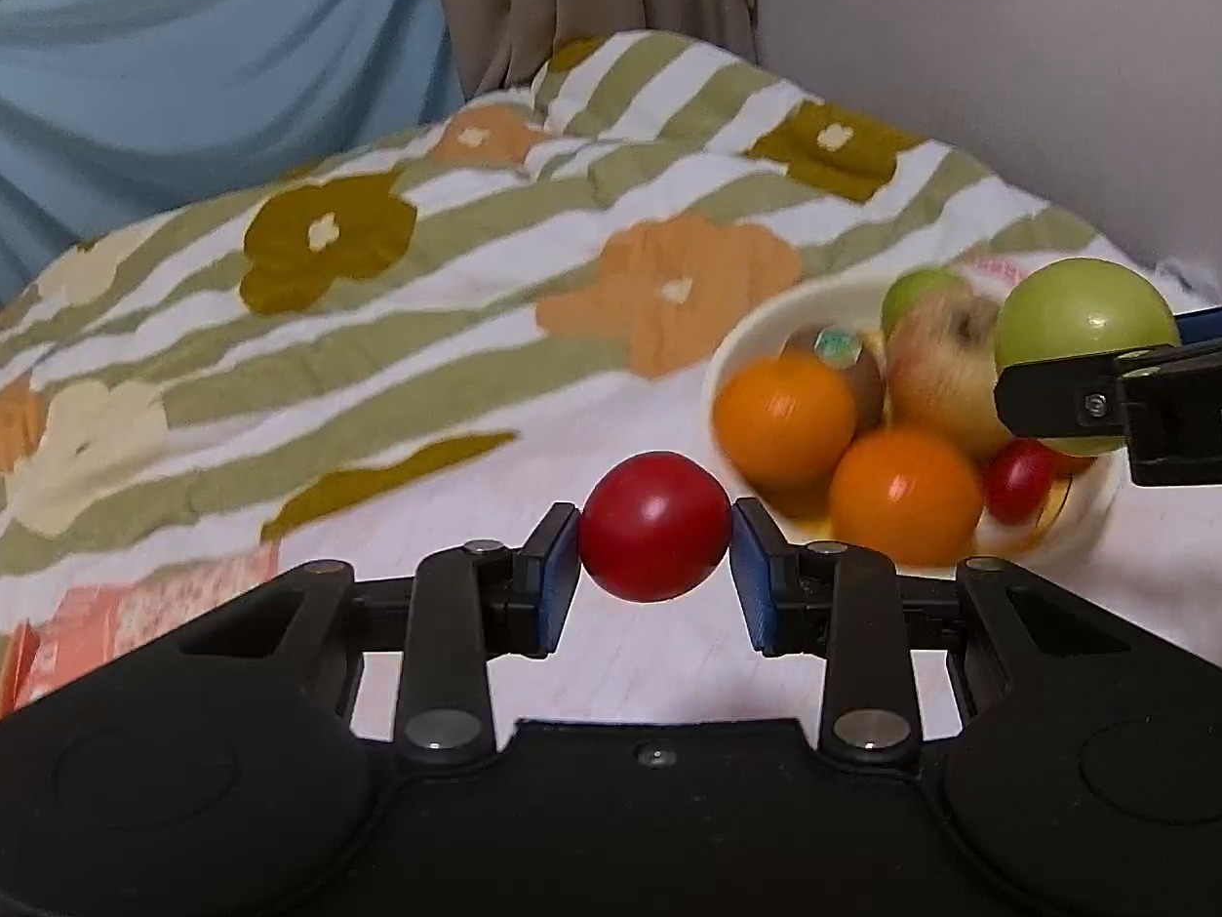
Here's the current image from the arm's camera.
Operator: Suppose I flip the picture like a mirror. Where does the small red fruit at (655, 520) land relative to the round green apple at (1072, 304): left or right?
Robot: right
Operator: In a left-right flipped copy of this picture, which side would the small red fruit at (655, 520) be on relative to the round green apple, left or right?
Robot: right
Operator: Scrolling through this picture from its lower end, which of the small red fruit at (655, 520) or the round green apple do you come across first?
Robot: the small red fruit
Operator: If the photo is trimmed a little at a time from the top, which of the small red fruit at (655, 520) or the round green apple gets cut off first?
Robot: the round green apple
